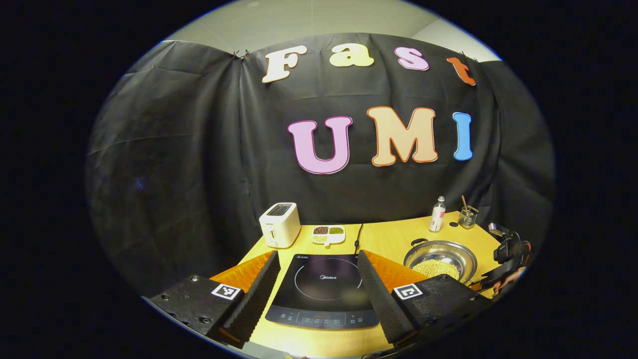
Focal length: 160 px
[INFO] estimated depth of the induction cooktop located at (324, 292): 34.5 cm
[INFO] farthest of the spot at (397, 274) and the spot at (372, 119): The spot at (372, 119)
[INFO] the spot at (352, 136) vs the spot at (238, 212) nearer: The spot at (352, 136)
[INFO] depth reading for the spot at (339, 162): 78.1 cm
[INFO] the spot at (267, 208) depth estimate: 90.9 cm
[INFO] true distance the spot at (339, 162) to the induction cooktop located at (324, 292): 64.1 cm
[INFO] the spot at (363, 181) camera range: 78.4 cm
